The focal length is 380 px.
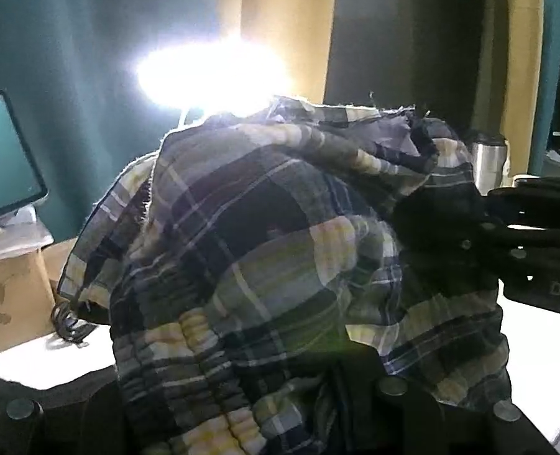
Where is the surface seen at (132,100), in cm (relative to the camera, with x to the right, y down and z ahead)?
(-20.8, -18.0, 49.0)

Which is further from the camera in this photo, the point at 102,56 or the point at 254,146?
the point at 102,56

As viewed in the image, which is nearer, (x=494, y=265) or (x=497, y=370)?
(x=497, y=370)

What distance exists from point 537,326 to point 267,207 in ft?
1.710

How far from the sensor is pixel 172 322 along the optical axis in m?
0.083

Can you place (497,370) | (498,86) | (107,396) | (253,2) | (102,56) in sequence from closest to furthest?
(107,396)
(497,370)
(102,56)
(253,2)
(498,86)

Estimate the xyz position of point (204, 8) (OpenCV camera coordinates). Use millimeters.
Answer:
(-103, -304, 458)

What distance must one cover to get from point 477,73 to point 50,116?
104.3cm

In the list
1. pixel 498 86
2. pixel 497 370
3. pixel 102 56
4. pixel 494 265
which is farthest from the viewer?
pixel 498 86

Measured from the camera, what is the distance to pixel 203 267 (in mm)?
87

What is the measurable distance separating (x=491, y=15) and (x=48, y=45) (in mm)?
1060

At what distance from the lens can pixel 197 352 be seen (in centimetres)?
8.0

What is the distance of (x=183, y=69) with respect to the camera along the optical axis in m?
0.492

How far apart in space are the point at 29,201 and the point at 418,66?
94.7cm

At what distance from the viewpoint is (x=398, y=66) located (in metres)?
0.866

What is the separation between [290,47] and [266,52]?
4.3 cm

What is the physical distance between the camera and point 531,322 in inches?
17.47

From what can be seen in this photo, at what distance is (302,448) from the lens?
2.97 inches

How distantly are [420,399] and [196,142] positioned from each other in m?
0.084

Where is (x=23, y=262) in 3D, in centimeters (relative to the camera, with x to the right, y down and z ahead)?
(-28.1, 4.1, 34.9)

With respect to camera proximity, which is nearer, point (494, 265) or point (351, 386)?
point (351, 386)

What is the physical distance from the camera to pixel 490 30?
84.4cm

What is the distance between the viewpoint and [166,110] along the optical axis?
50.3 centimetres
